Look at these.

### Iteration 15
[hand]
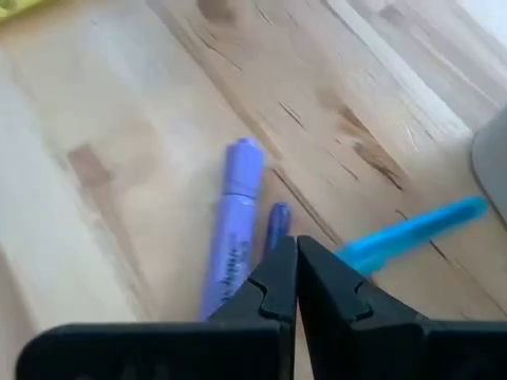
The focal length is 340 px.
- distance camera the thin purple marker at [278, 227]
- About 0.154 m
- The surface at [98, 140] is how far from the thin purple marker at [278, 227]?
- About 0.101 m
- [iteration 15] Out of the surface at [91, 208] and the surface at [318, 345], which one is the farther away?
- The surface at [91, 208]

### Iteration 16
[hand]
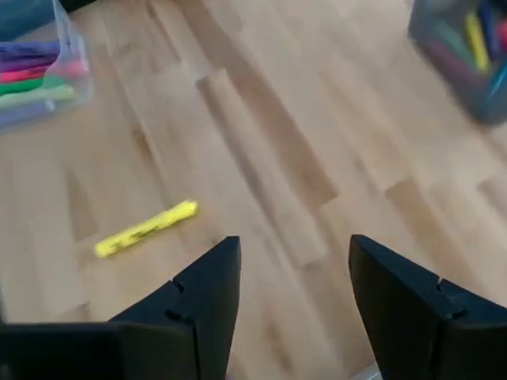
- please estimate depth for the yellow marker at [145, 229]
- About 0.389 m

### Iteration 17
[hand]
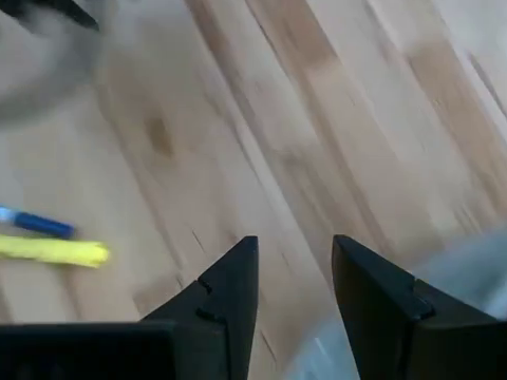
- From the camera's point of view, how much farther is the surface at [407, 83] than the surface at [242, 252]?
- About 0.167 m
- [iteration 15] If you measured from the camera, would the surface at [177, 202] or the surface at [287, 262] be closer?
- The surface at [287, 262]
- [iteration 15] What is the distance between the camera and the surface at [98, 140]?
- About 0.174 m
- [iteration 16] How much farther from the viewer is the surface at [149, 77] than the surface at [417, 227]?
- About 0.112 m
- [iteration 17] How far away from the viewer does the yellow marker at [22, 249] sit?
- About 0.258 m
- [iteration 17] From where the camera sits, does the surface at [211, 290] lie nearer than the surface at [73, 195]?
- Yes
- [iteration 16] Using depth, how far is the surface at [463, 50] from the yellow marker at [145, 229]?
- About 0.435 m
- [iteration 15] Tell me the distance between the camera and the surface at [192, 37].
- About 0.193 m
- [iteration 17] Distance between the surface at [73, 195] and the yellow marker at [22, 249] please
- About 0.052 m
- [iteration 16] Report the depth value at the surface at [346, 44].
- About 0.452 m
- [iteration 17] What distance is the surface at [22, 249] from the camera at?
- About 0.258 m
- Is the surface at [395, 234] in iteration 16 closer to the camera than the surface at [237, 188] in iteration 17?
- No
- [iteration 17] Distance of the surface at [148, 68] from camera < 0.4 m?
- Yes
